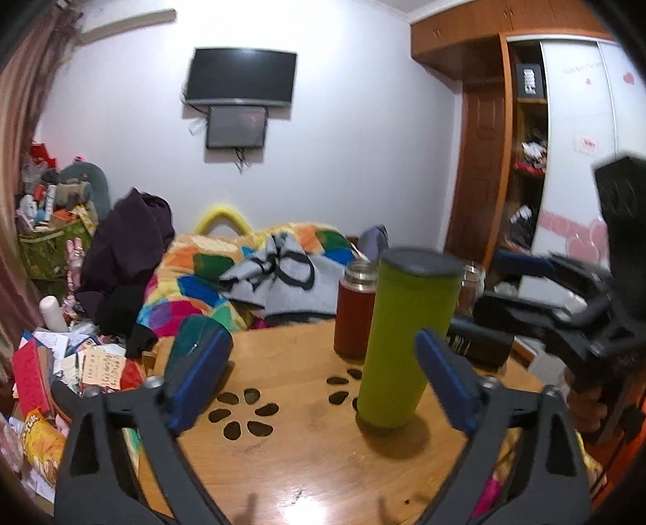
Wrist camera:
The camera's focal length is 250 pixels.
Tell me the distance from the viewpoint to the spot at pixel (203, 209).
Options: 2.82 meters | 0.89 meters | 1.59 meters | 5.03 meters
=> 1.59 meters
Is the spot at pixel (396, 170) less than 1 meter away from where the picture was taken?
Options: No | Yes
=> No
I'd like the distance from the camera to the spot at pixel (237, 459).
Options: 0.17 meters | 0.31 meters
=> 0.17 meters
The spot at pixel (249, 252) — depth?
Options: 1.60 meters | 0.95 meters
=> 0.95 meters
how far is the spot at pixel (447, 188) from the spot at pixel (313, 187) in real life
Options: 0.71 meters | 0.16 meters | 1.49 meters | 0.34 meters
=> 1.49 meters
What is the distance between the camera and the spot at pixel (313, 187)?
Options: 1.82 meters | 0.84 meters | 3.94 meters
=> 1.82 meters
Give the 3D distance separating the spot at pixel (396, 170) and the spot at pixel (313, 142).
Options: 0.79 meters | 1.55 meters
=> 0.79 meters
